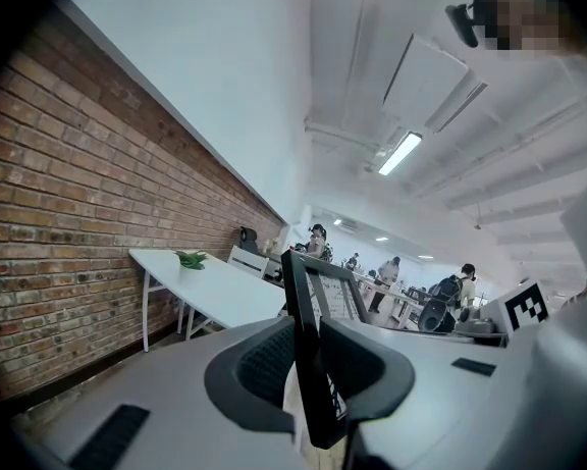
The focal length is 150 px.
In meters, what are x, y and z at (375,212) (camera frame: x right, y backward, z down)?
(2.006, -3.469, -0.566)

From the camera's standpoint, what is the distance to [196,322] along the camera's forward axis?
1.16 meters

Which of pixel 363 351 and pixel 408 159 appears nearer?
pixel 363 351

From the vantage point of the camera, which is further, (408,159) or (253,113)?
(408,159)

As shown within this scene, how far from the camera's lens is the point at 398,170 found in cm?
279.2

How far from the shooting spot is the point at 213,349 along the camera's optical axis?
6.2 centimetres

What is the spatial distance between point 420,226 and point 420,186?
107.7 cm

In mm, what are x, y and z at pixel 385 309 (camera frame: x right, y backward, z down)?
(2619, -3696, 2134)

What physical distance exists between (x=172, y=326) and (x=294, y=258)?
151.0 centimetres

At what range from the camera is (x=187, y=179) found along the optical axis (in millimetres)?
865

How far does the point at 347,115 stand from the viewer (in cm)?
199.5

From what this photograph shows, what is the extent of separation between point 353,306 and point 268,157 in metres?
1.66

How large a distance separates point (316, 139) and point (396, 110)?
171.5cm

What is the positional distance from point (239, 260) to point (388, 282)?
365.4cm

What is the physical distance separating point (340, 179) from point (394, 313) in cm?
388.0

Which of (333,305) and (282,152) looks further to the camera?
(282,152)

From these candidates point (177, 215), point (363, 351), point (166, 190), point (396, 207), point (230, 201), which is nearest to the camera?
point (363, 351)

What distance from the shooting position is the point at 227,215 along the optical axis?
146.1 centimetres

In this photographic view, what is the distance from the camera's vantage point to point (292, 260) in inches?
5.03

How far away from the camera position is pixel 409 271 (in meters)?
4.10

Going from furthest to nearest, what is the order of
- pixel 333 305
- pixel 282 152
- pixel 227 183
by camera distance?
pixel 282 152, pixel 227 183, pixel 333 305

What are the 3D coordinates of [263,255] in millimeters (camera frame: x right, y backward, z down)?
(-436, -2205, 294)

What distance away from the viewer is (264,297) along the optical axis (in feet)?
2.62
